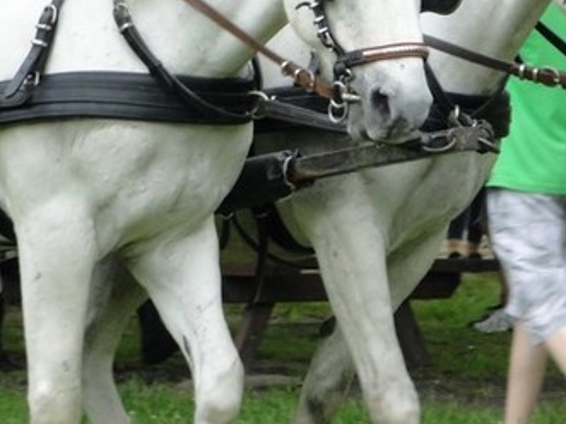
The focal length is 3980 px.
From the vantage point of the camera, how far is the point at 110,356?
1079 cm

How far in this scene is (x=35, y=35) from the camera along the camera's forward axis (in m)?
9.45

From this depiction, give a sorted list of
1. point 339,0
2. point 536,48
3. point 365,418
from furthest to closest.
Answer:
point 365,418 → point 536,48 → point 339,0

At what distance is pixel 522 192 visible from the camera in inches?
506

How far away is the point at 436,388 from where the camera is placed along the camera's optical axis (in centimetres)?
1720

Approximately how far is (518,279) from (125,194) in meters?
3.72

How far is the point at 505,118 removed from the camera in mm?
11096

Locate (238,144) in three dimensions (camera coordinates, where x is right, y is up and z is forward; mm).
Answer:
(-107, 162, 9569)

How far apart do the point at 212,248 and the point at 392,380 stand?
97 cm

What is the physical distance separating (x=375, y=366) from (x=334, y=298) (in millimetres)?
236

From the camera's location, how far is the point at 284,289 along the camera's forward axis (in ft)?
51.7

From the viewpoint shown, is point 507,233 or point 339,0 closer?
point 339,0

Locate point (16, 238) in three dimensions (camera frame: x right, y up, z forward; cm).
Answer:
(-65, -7, 975)

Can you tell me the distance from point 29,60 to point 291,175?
3.92 feet

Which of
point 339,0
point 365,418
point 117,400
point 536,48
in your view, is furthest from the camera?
point 365,418

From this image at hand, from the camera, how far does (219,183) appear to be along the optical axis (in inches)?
375

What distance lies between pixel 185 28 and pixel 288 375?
331 inches

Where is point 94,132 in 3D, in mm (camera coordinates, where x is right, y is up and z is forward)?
(-436, 184, 9216)

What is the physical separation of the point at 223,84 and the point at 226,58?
67mm

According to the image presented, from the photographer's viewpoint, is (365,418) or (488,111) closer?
(488,111)

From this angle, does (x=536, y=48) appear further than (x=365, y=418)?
No

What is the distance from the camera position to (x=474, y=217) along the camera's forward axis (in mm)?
20920

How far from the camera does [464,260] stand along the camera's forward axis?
1698 centimetres
